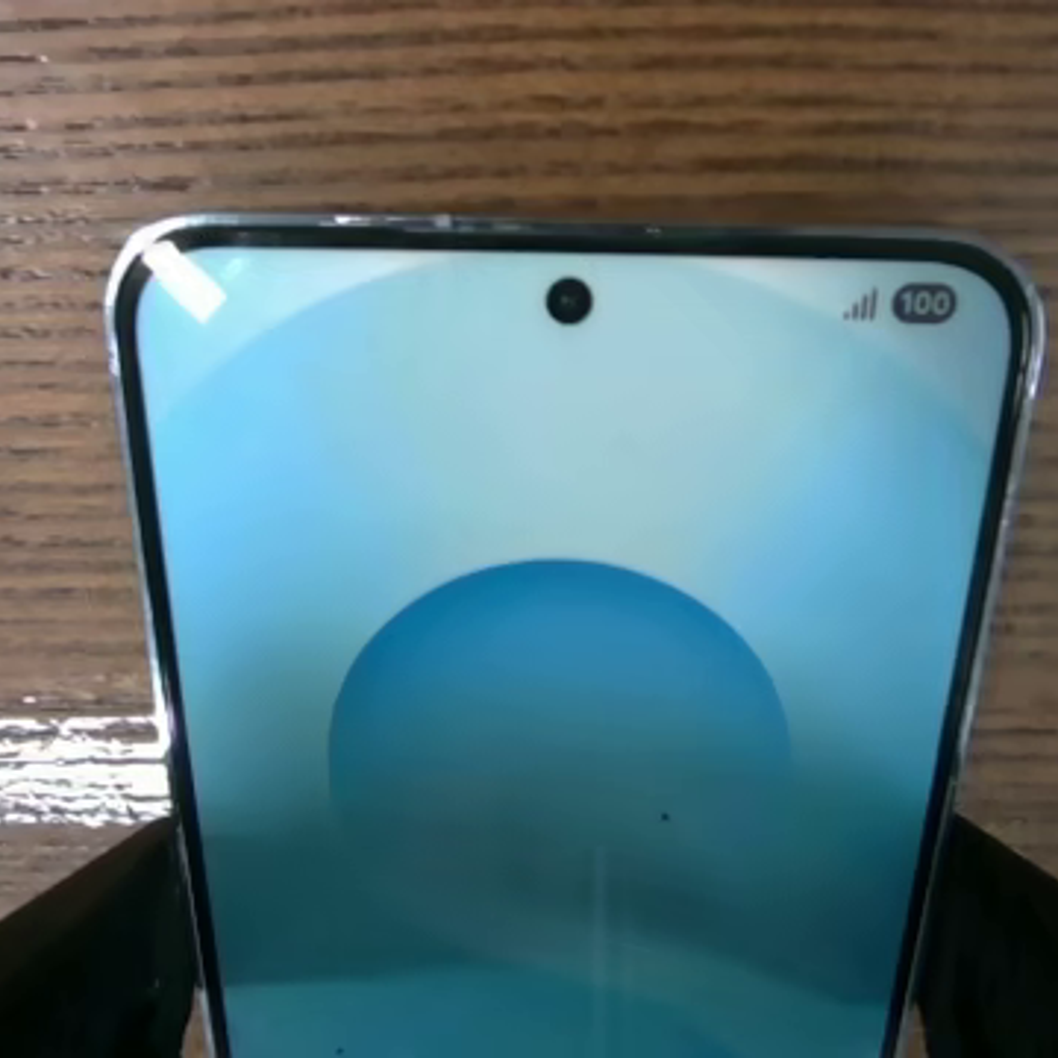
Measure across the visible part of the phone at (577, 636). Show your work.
True span ≈ 6.9 cm
Endpoints: (151, 636), (980, 636)
Span in the image = 980 - 151 = 829 px
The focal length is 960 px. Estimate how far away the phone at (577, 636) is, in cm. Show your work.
Depth = focal length · true span / span in the image = 960 · 6.9 / 829 = 8.0 cm
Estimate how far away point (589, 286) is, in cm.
7.1
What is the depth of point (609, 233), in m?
0.072
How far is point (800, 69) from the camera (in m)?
0.074
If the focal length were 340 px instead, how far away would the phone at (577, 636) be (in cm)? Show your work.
Depth = focal length · true span / span in the image = 340 · 6.9 / 829 = 2.8 cm
